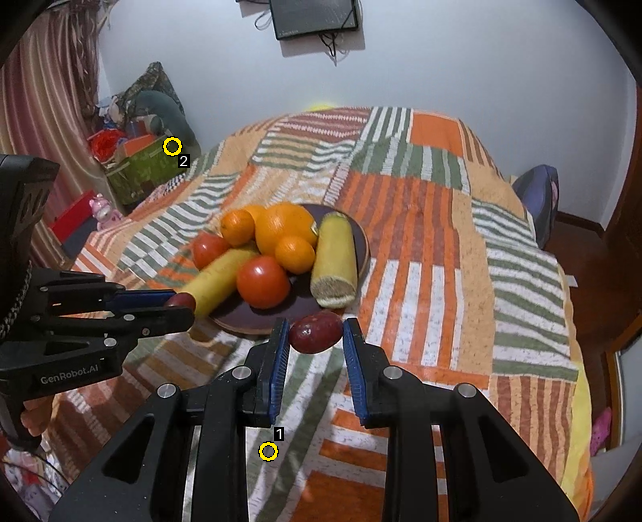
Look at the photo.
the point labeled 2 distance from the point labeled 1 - 173.5 cm.
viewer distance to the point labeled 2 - 130.2 cm.
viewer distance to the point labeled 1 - 13.2 cm.
